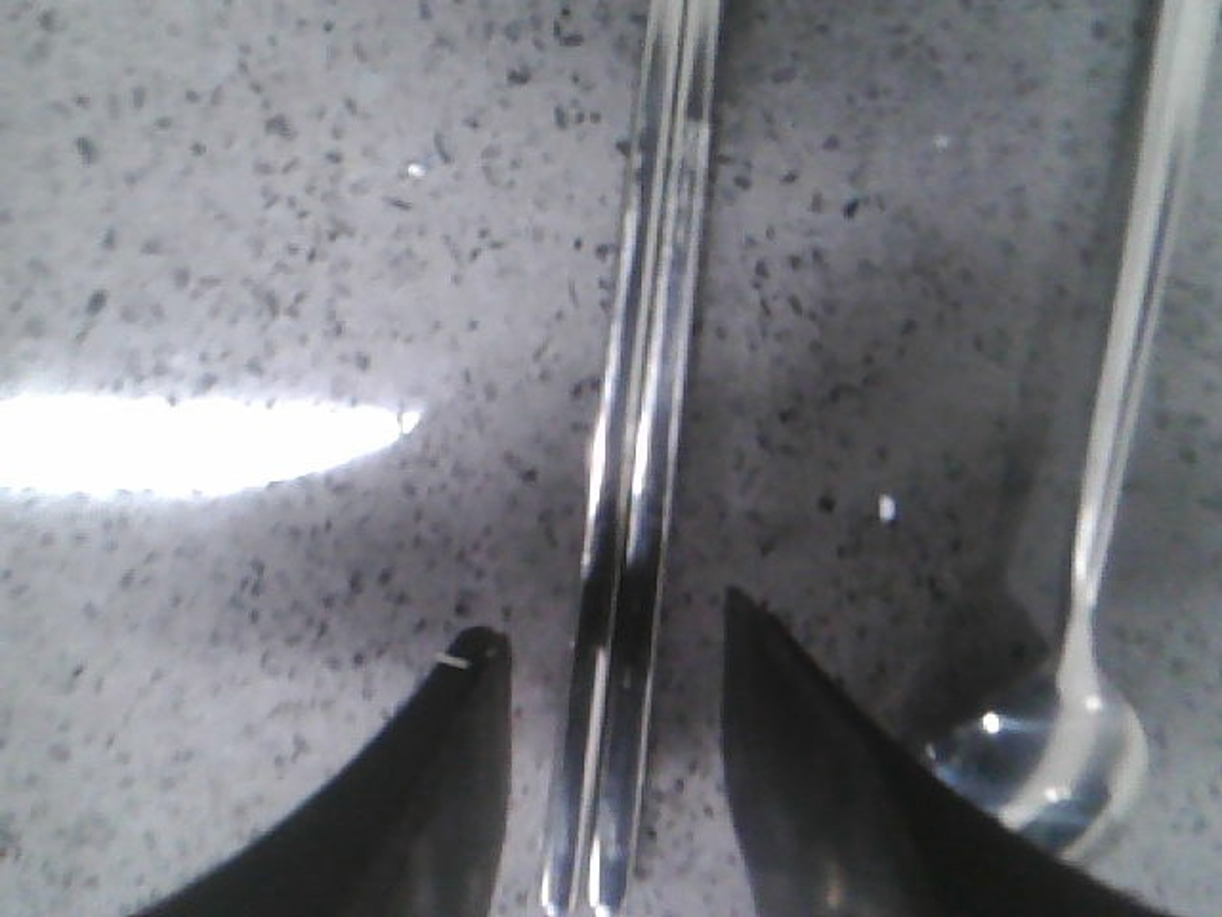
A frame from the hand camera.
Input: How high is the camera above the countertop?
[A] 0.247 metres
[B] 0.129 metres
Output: B
